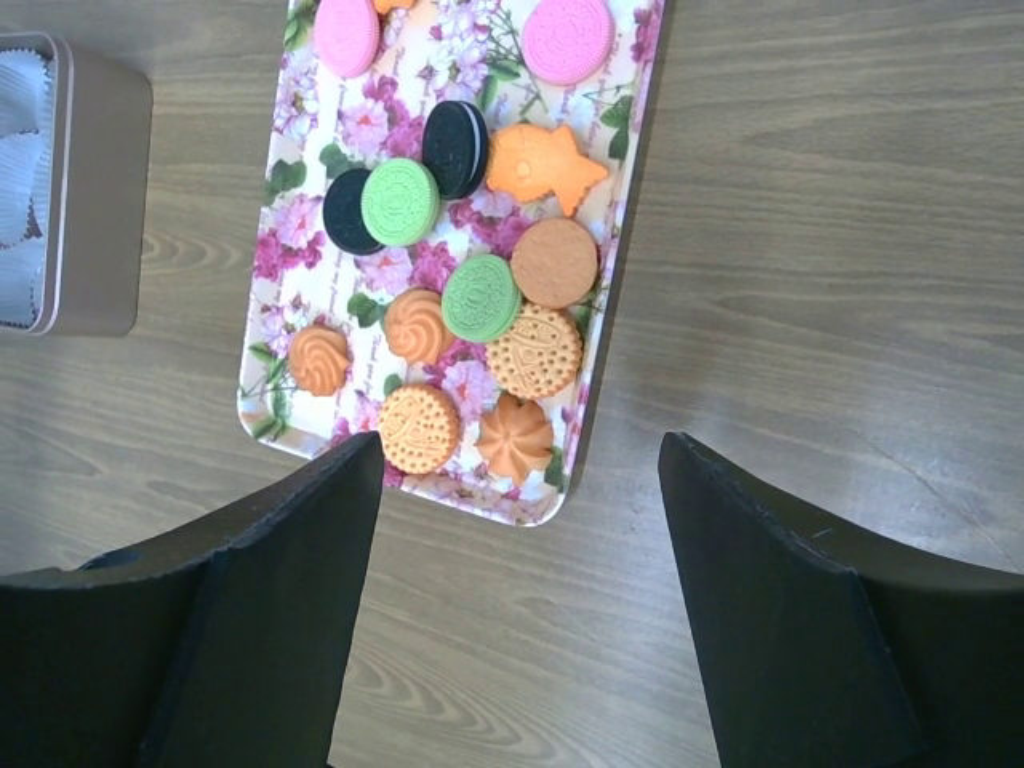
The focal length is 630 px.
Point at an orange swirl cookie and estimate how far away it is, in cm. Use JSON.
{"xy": [418, 335], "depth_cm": 32.5}
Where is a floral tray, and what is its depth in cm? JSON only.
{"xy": [450, 48], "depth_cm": 32.7}
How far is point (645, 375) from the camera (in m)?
0.300
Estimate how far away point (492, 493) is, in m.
0.328
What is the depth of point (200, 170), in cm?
40.5
